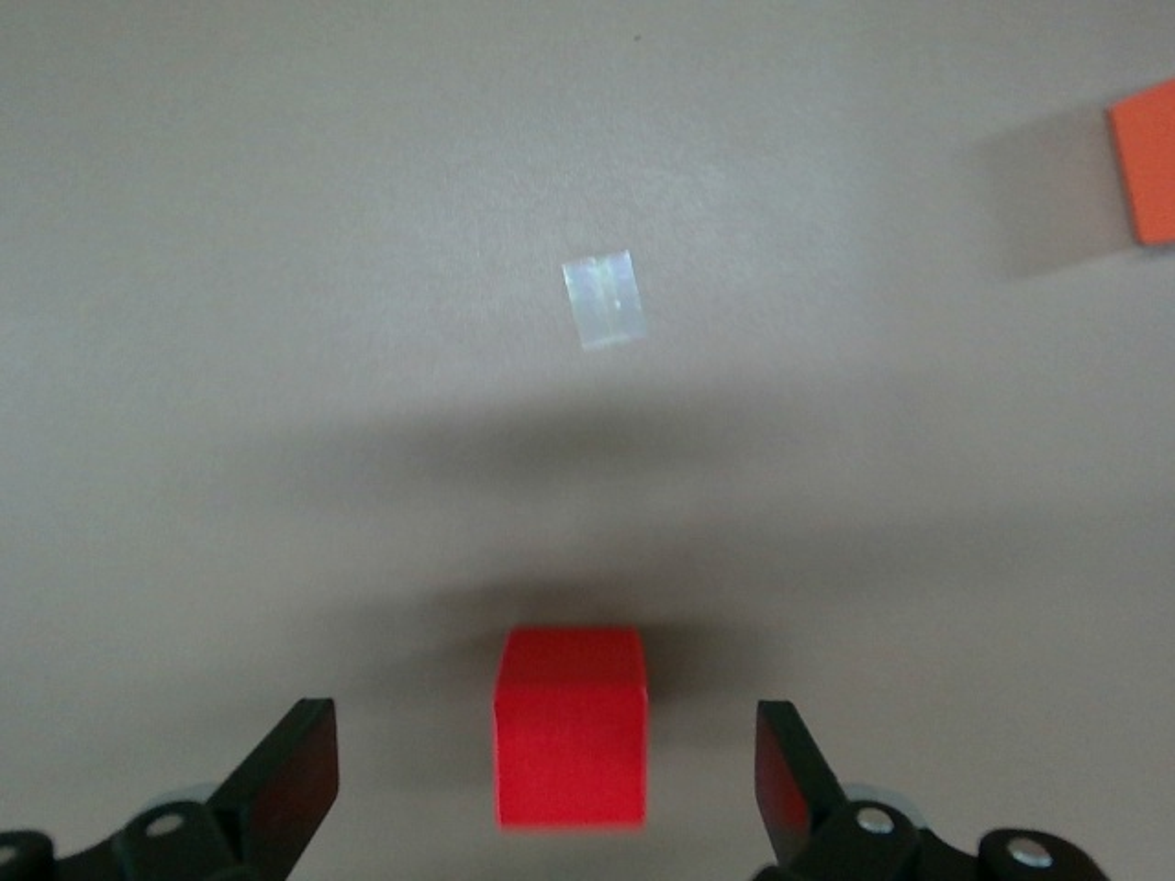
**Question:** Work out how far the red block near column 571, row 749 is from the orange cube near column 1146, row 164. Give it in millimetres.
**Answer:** about 269 millimetres

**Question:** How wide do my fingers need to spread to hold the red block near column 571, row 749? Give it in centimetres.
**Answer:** about 4.8 centimetres

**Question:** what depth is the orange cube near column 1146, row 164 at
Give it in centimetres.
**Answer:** about 23.5 centimetres

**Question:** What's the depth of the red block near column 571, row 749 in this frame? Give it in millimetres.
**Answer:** about 222 millimetres

